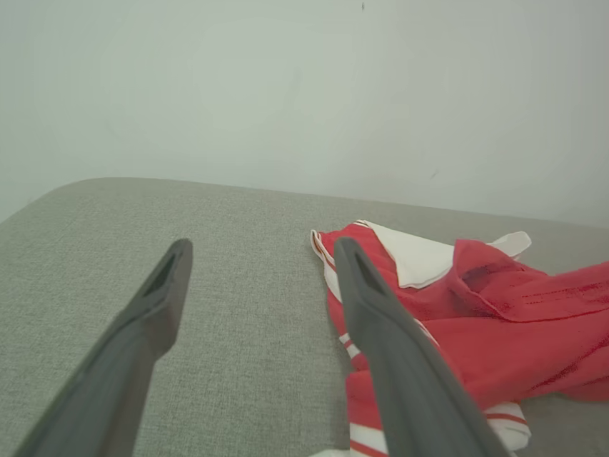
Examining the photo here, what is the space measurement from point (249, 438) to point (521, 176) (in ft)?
2.215

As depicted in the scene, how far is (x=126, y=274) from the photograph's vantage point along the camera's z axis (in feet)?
0.890

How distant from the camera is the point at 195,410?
0.188m

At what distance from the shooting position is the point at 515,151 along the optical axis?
646 mm

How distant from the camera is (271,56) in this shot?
0.550m

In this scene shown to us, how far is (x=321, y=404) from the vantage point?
8.05 inches

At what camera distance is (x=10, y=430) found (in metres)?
0.156

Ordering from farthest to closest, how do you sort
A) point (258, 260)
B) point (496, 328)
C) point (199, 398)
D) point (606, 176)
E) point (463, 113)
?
point (606, 176) → point (463, 113) → point (258, 260) → point (496, 328) → point (199, 398)

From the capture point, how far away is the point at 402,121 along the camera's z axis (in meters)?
0.609

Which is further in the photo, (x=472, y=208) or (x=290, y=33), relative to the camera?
(x=472, y=208)

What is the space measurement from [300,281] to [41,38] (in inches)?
23.47

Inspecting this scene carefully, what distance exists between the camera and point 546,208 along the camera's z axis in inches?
27.53

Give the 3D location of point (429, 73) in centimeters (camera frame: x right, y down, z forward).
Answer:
(19.8, -24.8, 57.9)

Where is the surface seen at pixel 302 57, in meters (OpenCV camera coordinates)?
(-0.004, -0.272, 0.555)

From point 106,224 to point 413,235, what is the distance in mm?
320

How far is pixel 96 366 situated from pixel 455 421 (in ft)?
0.215

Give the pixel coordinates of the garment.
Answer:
(515, 303)

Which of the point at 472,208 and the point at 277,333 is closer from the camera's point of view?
the point at 277,333
